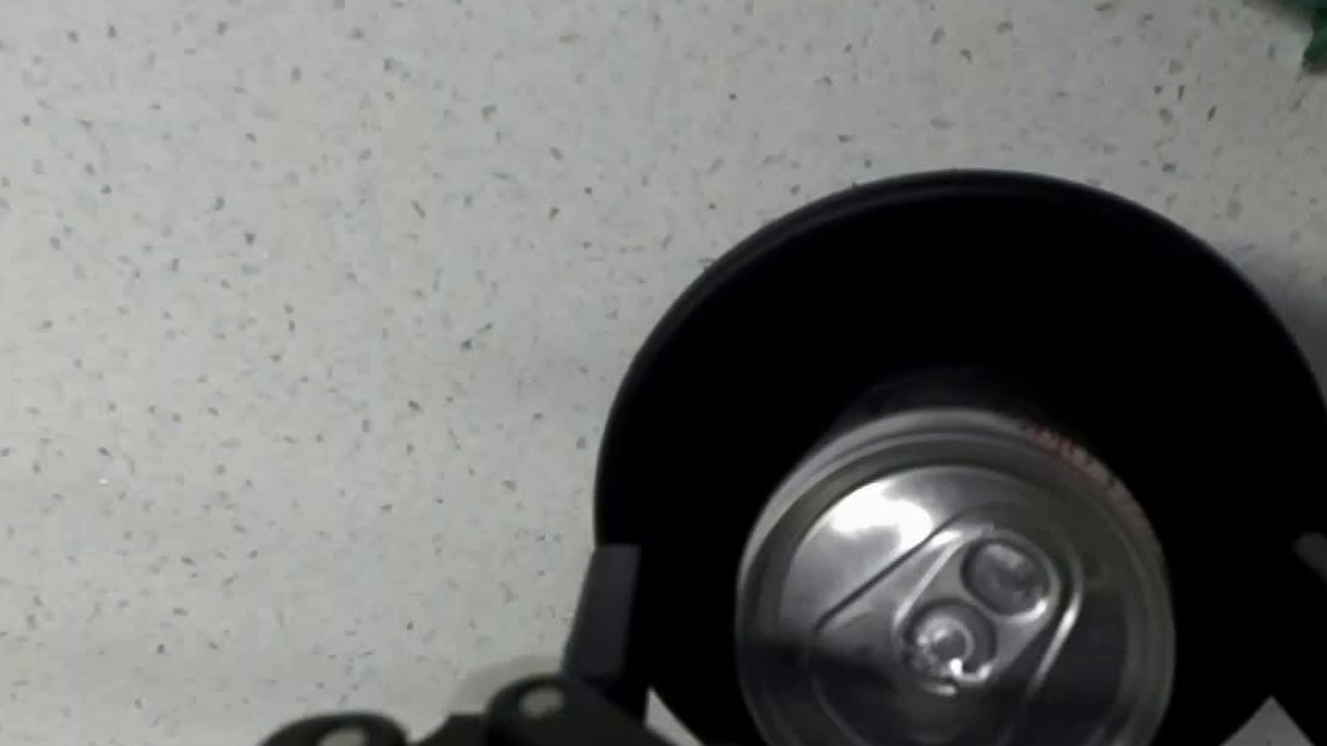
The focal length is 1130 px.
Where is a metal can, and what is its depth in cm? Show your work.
Pixel: (951, 587)
Edges: (738, 615), (1171, 615)
Size in the image = 1171 − 738 = 433 px
Physical size ≈ 5.4 cm
Distance = focal length × physical size ÷ size in the image = 1130 × 5.4 ÷ 433 = 14.1 cm
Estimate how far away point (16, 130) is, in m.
0.241
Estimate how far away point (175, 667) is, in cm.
29.4
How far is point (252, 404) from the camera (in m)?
0.261
